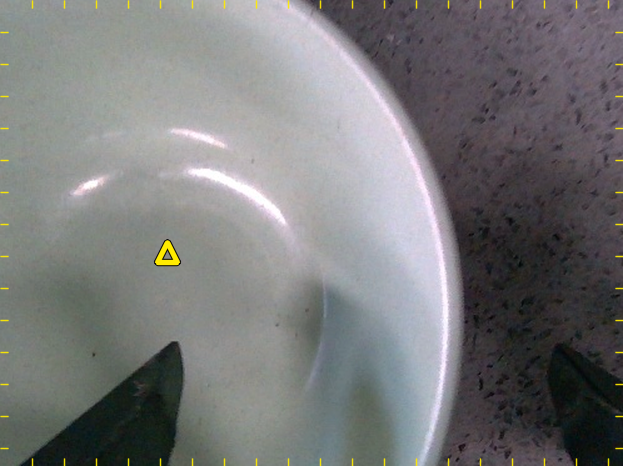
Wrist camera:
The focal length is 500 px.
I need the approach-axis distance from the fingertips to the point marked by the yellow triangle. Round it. 0.04 m
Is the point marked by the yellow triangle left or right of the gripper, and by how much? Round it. 0.05 m left
